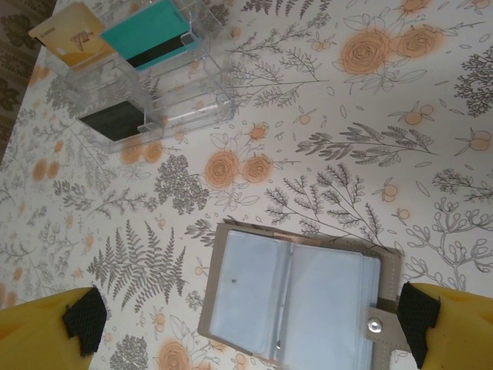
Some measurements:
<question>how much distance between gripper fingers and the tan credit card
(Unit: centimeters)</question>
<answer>Approximately 36.0 centimetres.</answer>
